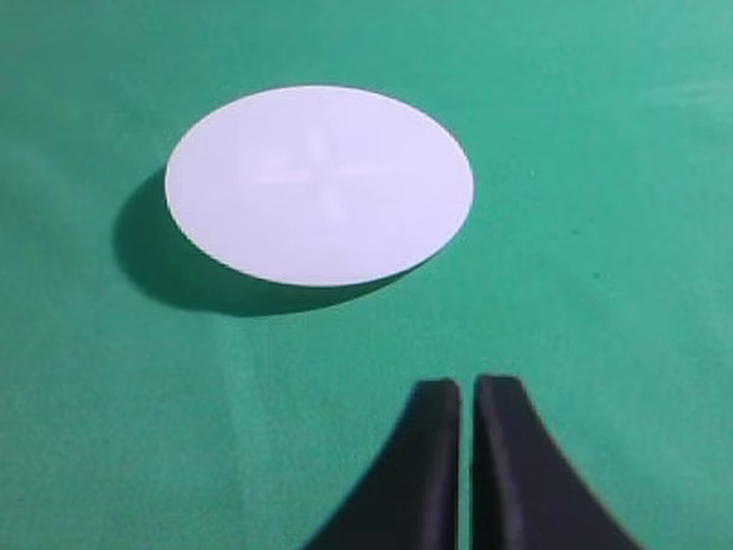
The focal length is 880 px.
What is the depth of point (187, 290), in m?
0.310
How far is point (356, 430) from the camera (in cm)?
26.5
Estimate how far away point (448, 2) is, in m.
0.467
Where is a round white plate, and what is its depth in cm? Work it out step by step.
Pixel: (320, 187)
Opposite edges: (166, 186), (473, 186)
Size in pixels = 473 - 166 = 307 px
Real size ≈ 11.7 cm
Distance from the camera = focal length × real size / size in pixels = 880 × 11.7 / 307 = 33.5 cm
